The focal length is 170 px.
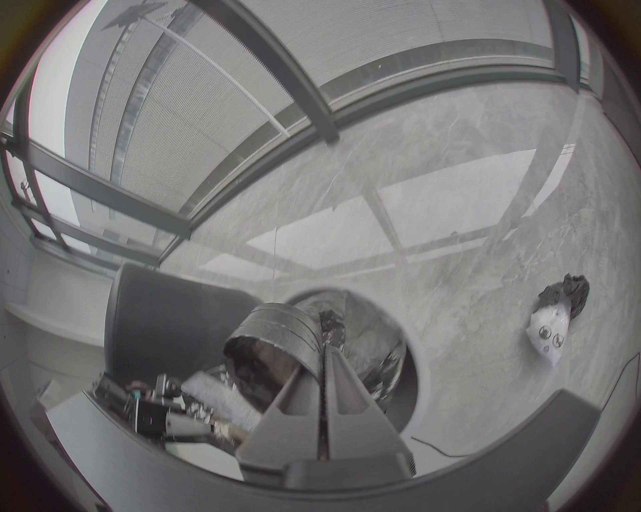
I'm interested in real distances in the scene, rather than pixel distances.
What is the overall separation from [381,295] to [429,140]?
0.48m

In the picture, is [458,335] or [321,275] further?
[321,275]

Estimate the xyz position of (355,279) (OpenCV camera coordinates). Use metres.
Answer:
(0.087, 0.057, 0.424)

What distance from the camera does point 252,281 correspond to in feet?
2.08

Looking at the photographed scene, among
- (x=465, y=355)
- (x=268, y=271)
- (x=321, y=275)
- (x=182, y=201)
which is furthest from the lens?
(x=182, y=201)

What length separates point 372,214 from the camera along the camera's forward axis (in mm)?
447

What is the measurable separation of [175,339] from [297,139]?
0.84m

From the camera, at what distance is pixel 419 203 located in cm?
38.5

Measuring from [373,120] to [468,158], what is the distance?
388mm

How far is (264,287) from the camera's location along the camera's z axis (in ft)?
1.93

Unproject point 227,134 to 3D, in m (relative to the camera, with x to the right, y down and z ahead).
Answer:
(-0.438, -0.580, 0.652)

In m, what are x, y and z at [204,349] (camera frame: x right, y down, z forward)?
(-0.257, 0.206, 0.312)

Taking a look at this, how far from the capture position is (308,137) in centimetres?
66.6

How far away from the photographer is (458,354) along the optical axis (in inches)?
10.24

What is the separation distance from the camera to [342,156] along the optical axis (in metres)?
0.57

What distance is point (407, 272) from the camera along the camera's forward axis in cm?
36.8

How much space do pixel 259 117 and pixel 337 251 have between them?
0.69 metres

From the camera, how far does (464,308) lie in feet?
0.94

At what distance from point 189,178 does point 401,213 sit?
1170 millimetres

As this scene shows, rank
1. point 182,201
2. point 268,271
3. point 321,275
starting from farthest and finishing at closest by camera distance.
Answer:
point 182,201 > point 268,271 > point 321,275

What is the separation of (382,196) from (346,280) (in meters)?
0.25

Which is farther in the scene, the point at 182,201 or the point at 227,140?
the point at 182,201

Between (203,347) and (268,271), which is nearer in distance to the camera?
(203,347)
